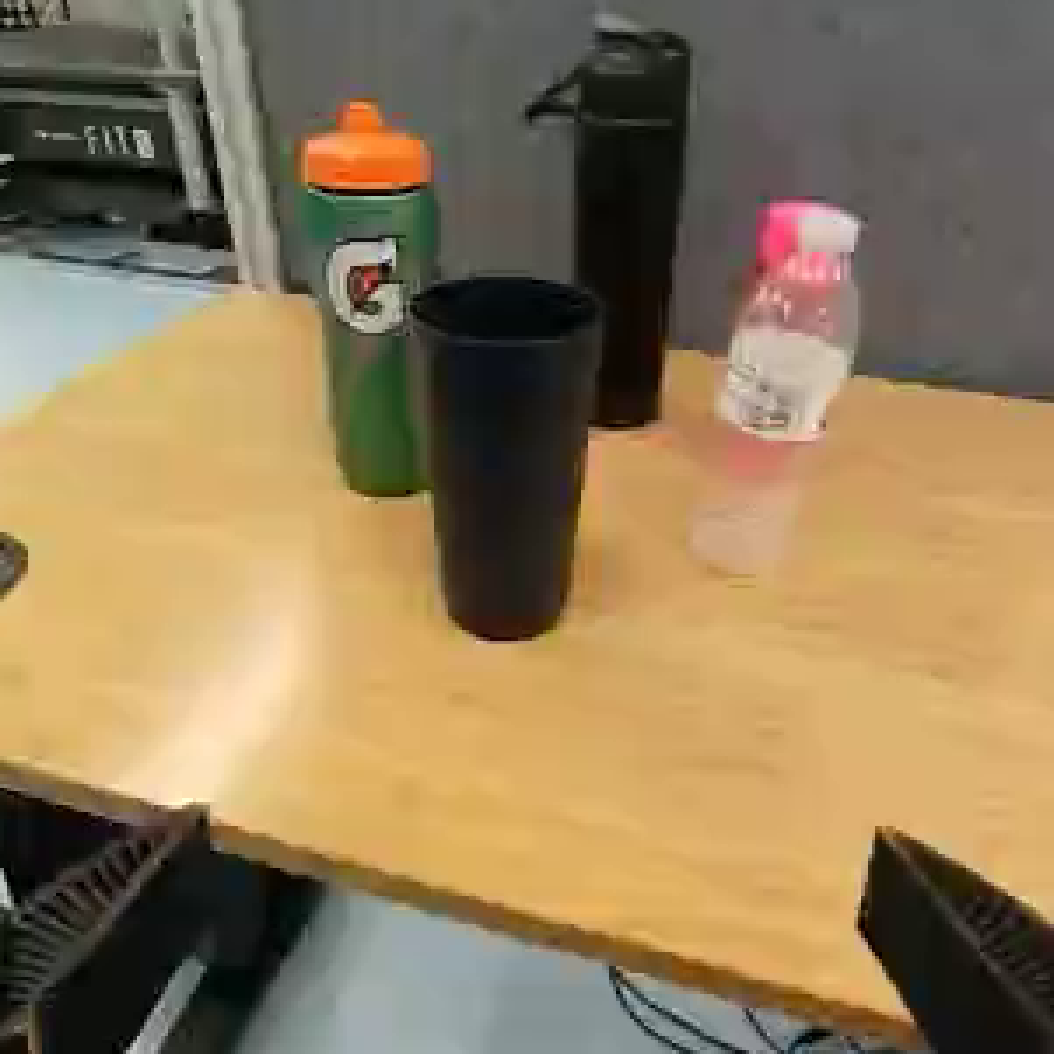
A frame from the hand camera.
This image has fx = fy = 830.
In 'the tall black bottle at pixel 625,99 is ___ the camera than the black cup', which phrase, farther from or closer to, would make the sentence right?
farther from

For which would a laser rangefinder at the camera measure a longer light flight time: the black cup or the tall black bottle at pixel 625,99?
the tall black bottle

Suppose someone rolled the tall black bottle at pixel 625,99 directly at the green bottle at pixel 369,197. Would it head toward the left or right of the photo?
left

If the camera photo were rotated 360 degrees, which side of the tall black bottle at pixel 625,99 would the green bottle at pixel 369,197 appear on: right or left?
left

